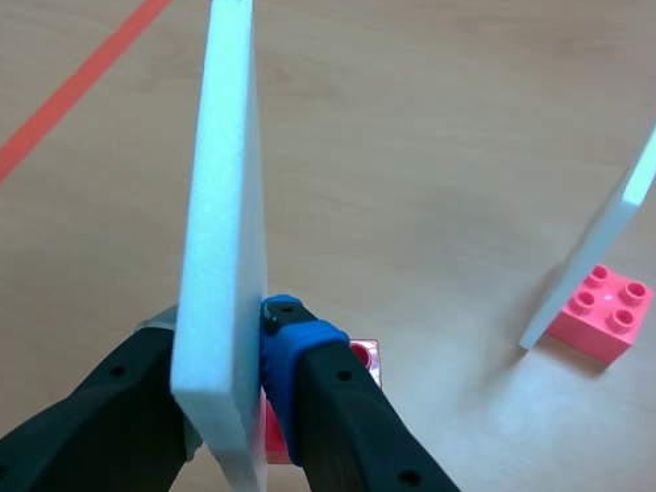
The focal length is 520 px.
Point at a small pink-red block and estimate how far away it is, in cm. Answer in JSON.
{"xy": [600, 319], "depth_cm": 21.0}
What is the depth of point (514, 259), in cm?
25.7
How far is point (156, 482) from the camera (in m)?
0.101
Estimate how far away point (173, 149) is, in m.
0.310
